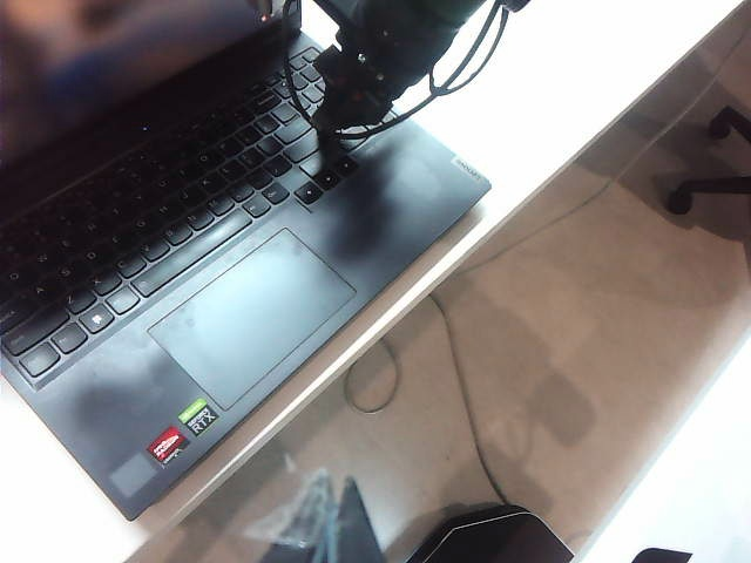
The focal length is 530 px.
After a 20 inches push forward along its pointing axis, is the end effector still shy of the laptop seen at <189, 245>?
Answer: No
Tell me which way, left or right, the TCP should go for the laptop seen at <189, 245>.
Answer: left
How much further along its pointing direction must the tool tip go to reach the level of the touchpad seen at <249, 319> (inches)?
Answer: 9.4
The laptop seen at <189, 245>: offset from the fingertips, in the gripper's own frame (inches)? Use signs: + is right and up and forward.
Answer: -5.2, -3.2, 11.0
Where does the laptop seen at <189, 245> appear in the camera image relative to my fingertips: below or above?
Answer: Above
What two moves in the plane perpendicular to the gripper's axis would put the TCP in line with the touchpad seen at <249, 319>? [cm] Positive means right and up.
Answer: -8.6, -11.8
